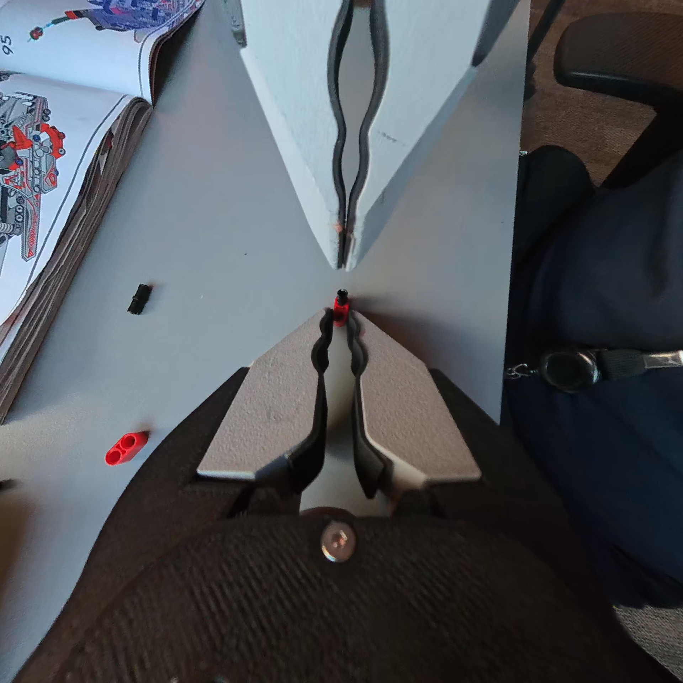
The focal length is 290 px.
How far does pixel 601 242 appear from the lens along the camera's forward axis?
0.19 metres

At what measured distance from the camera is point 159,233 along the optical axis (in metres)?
0.16

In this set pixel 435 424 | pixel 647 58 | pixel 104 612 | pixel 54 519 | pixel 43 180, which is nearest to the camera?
pixel 104 612

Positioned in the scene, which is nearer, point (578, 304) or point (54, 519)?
point (54, 519)

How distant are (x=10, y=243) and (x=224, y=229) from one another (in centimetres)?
10.0

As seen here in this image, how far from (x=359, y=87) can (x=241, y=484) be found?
24.4cm

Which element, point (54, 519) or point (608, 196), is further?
point (608, 196)

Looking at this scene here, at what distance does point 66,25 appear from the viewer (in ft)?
0.57

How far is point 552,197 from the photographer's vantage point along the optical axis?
28.1 centimetres

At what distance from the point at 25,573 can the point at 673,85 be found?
0.55 metres

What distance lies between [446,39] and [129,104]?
190 mm

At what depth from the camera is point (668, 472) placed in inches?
6.24

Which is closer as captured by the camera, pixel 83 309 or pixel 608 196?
pixel 83 309

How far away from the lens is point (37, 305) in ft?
0.46

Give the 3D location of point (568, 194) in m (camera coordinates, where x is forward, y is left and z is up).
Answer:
(0.282, -0.224, 0.145)

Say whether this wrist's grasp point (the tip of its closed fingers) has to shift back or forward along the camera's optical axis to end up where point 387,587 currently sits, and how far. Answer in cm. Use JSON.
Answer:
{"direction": "back", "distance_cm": 10.8}

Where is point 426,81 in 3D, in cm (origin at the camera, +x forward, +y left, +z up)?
(7.1, -2.1, 6.5)

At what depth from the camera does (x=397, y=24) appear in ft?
0.22

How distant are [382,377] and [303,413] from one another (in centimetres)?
2.8

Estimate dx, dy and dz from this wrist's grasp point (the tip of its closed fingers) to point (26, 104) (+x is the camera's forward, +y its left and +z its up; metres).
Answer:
(0.007, 0.175, 0.117)

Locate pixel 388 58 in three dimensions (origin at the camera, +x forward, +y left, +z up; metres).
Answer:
(0.069, -0.011, 0.068)

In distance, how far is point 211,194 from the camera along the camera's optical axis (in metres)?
0.17

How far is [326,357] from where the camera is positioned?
11.3 centimetres

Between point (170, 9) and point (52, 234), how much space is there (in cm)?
18.5

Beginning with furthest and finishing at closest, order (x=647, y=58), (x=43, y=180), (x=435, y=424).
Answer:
(x=647, y=58), (x=43, y=180), (x=435, y=424)

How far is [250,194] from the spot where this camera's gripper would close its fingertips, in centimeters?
9.2

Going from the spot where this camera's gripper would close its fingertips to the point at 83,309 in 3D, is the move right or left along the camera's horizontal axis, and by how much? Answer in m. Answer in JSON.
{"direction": "left", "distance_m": 0.134}
